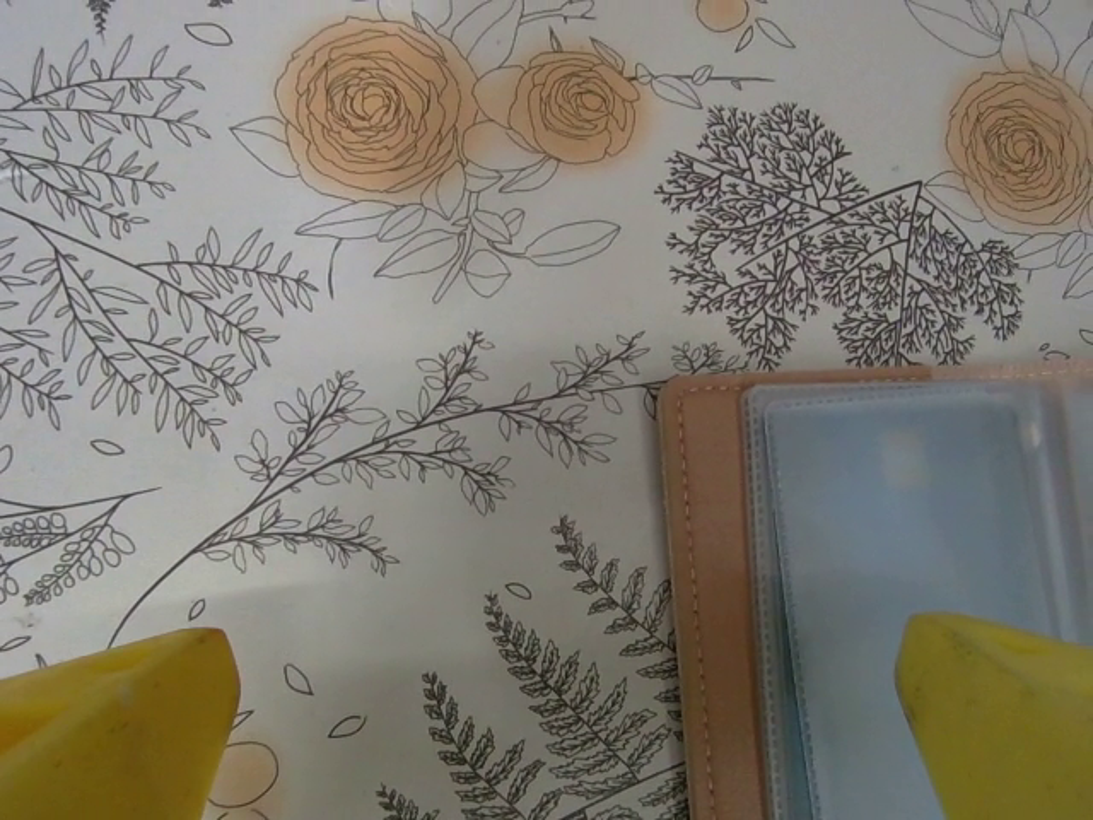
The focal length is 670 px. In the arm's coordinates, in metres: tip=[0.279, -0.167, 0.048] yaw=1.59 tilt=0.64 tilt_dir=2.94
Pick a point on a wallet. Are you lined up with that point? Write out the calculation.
Wallet: at (844, 503)
Going straight down, the gripper lands at: (536, 621)
Offset right in the picture ~ 0.063 m
Offset up in the picture ~ 0.021 m
Picture right, in the arm's axes = (cos(yaw), sin(yaw)) = (cos(1.59), sin(1.59)) = (-0.019, 1.000)
Picture up, in the arm's axes = (-sin(yaw), cos(yaw)) = (-1.000, -0.019)
Move = offset right * picture right + offset up * picture up = 0.063 * (-0.019, 1.000) + 0.021 * (-1.000, -0.019) = (-0.022, 0.063) m
Goal = tip + move = (0.279, -0.167) + (-0.022, 0.063) = (0.257, -0.104) m
Distance to move = sqrt((-0.022)**2 + 0.063**2) = 0.067 m
Lined up (within 0.02 m)? 0.067 >= 0.02, so no
